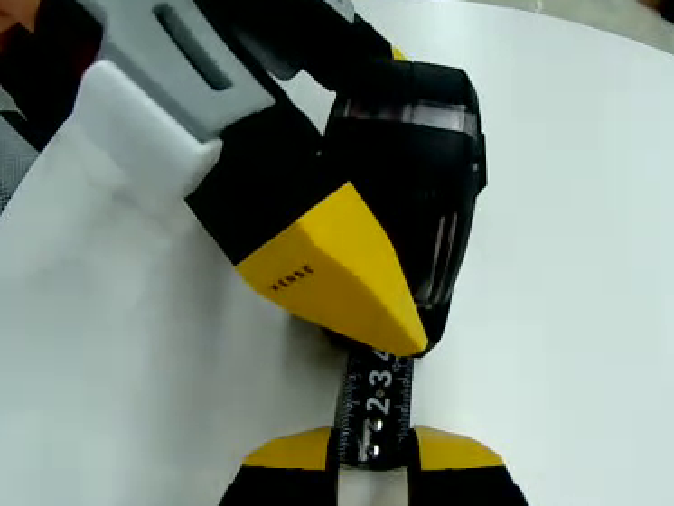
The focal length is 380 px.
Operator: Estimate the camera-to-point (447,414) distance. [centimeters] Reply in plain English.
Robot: Its depth is about 12.6 cm.
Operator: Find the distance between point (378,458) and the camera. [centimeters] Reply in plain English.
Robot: I'd say 10.4 cm.
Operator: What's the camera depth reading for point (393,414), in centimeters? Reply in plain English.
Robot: Maybe 11.1 cm.
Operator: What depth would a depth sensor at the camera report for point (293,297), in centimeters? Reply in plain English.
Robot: I'd say 8.2 cm.
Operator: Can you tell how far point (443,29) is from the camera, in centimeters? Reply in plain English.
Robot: Roughly 28.6 cm.
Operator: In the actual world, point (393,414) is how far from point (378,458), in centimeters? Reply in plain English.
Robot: Close to 1.5 cm.
